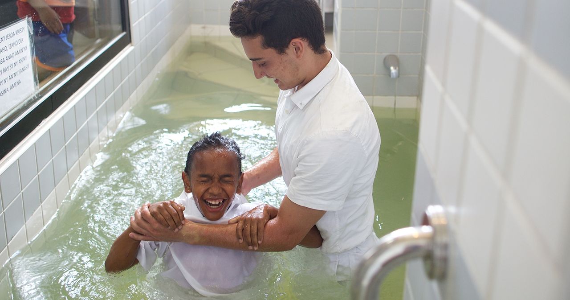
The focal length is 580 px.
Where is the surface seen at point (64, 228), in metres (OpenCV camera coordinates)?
(-1.10, 0.39, 2.89)

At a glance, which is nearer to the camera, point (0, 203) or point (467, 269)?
point (467, 269)

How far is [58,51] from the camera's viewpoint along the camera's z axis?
3406 millimetres

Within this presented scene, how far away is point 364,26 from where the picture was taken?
14.9ft

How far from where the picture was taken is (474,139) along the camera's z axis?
2.42 ft

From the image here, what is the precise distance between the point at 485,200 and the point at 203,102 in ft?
14.5

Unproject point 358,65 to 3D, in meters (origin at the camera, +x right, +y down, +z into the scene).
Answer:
(0.59, -0.68, 4.68)

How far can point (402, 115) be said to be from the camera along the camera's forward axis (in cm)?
469

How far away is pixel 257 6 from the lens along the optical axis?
6.51 feet

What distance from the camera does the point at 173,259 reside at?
2135 millimetres

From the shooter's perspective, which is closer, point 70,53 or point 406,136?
point 70,53

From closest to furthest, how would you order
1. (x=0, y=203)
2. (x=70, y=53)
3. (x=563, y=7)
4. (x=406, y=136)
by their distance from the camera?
(x=563, y=7) → (x=0, y=203) → (x=70, y=53) → (x=406, y=136)

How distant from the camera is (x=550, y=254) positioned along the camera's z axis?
0.52 m

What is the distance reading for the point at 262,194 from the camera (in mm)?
3270

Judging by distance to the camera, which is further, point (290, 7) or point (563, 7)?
point (290, 7)

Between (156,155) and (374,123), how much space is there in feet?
6.97

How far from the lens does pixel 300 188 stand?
192cm

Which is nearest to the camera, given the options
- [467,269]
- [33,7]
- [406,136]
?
[467,269]

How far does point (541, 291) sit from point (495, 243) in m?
0.12

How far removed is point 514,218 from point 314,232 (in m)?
1.56

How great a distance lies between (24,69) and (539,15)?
109 inches

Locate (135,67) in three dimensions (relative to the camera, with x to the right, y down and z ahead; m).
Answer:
(-1.22, -0.68, 4.78)

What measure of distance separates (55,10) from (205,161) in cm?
185
